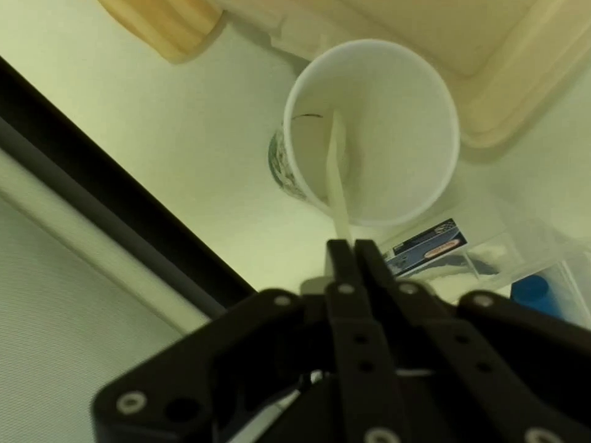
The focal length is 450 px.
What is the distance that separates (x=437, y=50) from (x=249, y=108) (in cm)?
13.0

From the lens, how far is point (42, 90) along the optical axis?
29.5 centimetres

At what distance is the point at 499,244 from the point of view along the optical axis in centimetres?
40.3

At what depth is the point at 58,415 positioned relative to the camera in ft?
0.89

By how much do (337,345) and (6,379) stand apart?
248 mm

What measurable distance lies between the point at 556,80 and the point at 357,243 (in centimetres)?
21.1

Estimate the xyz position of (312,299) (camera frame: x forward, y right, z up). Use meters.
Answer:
(0.132, 0.005, -0.023)

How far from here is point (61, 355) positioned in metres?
0.29

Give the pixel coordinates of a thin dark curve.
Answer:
(305, 115)

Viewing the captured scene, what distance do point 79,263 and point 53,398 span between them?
115 mm

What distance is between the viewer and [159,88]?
301 mm

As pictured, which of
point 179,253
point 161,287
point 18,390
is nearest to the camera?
point 18,390

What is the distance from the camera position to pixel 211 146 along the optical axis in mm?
328

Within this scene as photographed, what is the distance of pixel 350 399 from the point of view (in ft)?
0.25

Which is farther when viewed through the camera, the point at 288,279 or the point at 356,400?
the point at 288,279

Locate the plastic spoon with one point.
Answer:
[335,179]

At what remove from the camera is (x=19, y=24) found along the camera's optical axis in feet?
0.89

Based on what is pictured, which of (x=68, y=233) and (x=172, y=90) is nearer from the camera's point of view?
(x=172, y=90)

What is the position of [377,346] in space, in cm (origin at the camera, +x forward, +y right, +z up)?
(9.6, 1.7, -2.6)
